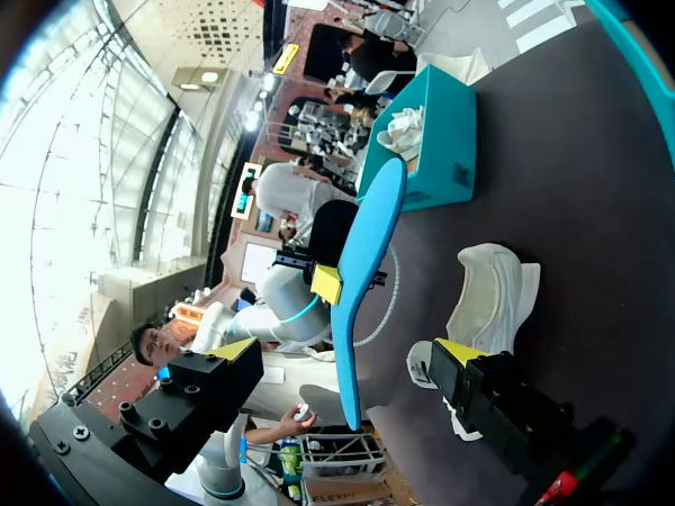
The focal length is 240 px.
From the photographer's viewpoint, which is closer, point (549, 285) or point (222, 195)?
point (549, 285)

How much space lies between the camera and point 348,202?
29.3 centimetres

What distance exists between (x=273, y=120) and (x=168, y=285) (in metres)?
5.49

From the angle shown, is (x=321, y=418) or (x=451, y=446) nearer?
(x=451, y=446)

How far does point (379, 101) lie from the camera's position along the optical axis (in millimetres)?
3927

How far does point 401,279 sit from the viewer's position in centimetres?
64.3

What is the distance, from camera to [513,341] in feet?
0.82

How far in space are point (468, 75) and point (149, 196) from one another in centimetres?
647.1

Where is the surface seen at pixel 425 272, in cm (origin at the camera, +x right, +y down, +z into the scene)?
(20.9, 4.7, 53.5)

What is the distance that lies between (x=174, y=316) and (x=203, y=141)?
4.68m

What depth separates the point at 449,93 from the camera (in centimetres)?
38.5

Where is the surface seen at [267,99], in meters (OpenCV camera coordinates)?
(-2.140, -4.576, 5.781)

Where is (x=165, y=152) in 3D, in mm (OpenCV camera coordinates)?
(-4451, -2598, 4523)

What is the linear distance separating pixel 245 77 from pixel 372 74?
5.77 meters

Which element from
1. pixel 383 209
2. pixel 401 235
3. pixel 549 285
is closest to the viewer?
pixel 383 209

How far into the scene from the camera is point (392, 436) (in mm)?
464

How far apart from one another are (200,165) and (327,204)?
7.09 meters

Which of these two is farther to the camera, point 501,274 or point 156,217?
point 156,217

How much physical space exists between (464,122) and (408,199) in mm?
235

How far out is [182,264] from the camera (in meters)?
5.92

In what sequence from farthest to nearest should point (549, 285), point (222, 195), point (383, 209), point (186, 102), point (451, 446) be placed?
1. point (222, 195)
2. point (186, 102)
3. point (451, 446)
4. point (549, 285)
5. point (383, 209)

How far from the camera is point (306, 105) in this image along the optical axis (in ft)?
14.01

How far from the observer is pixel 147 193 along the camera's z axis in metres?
4.32
